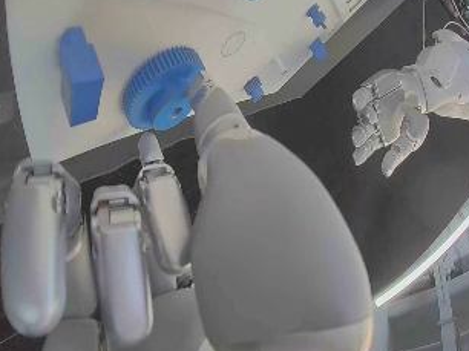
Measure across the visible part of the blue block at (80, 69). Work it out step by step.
Actual size ≈ 3.1 cm
Endpoints: (76, 28), (87, 121)
Apparent size = √((87 - 76)² + (121 - 28)²) = 94 px
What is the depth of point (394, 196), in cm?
82.3
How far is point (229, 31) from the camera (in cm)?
13.8
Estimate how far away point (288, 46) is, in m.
0.232
